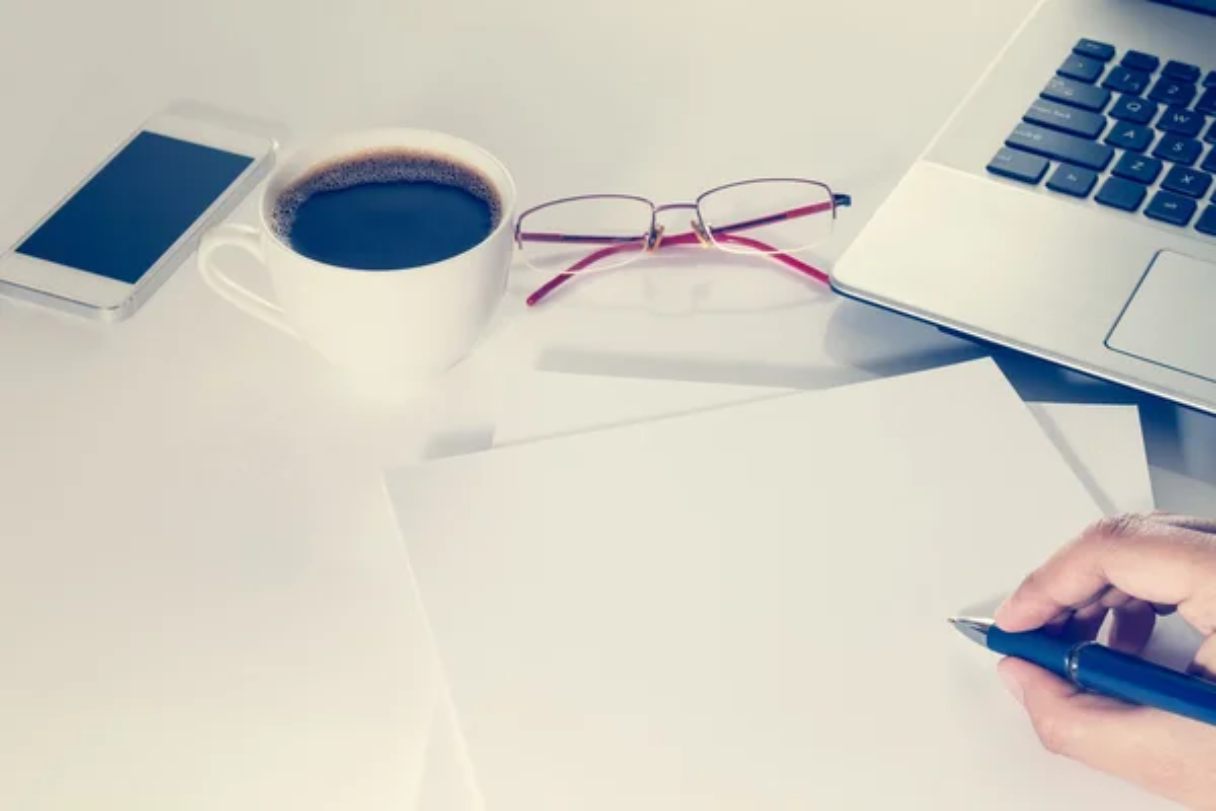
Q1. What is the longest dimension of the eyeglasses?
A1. 5.2 in

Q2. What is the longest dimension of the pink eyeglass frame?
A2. 5.1 in

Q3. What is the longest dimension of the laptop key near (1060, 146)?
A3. 1.6 in

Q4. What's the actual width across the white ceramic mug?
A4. 4.1 in

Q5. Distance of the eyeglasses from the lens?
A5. 30.2 in

